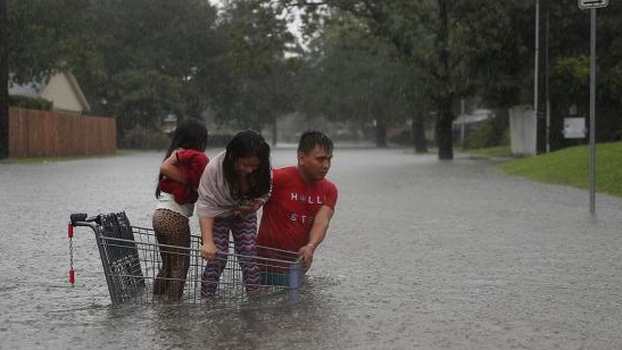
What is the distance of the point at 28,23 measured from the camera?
3698 cm

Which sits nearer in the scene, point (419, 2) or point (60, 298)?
point (60, 298)

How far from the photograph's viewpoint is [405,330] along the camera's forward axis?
17.1 ft

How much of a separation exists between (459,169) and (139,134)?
38.7 m

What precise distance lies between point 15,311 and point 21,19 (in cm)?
3310

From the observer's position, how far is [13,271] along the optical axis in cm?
737

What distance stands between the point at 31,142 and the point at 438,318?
32173 millimetres

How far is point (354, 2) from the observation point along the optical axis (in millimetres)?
37516

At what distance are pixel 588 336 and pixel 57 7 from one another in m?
35.6

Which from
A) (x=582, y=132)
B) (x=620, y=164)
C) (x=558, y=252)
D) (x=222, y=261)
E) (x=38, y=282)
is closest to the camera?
(x=222, y=261)

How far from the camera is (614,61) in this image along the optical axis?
38135 mm

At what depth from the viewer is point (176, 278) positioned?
19.1 ft

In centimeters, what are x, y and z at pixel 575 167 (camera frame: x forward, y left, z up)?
(2241, -652, 18)

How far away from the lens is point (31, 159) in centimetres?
3386

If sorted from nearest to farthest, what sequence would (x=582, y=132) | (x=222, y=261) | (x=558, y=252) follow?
1. (x=222, y=261)
2. (x=558, y=252)
3. (x=582, y=132)

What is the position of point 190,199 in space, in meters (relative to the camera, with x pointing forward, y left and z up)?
(6.12, 0.81, -0.16)

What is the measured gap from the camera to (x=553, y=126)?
39874 millimetres

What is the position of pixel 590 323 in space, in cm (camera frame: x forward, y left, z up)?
(538, -165, -88)

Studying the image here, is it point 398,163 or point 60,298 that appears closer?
point 60,298

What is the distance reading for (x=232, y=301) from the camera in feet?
19.6

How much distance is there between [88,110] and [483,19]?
124 ft

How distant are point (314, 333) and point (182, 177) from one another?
1.56 metres

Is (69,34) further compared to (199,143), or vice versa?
(69,34)
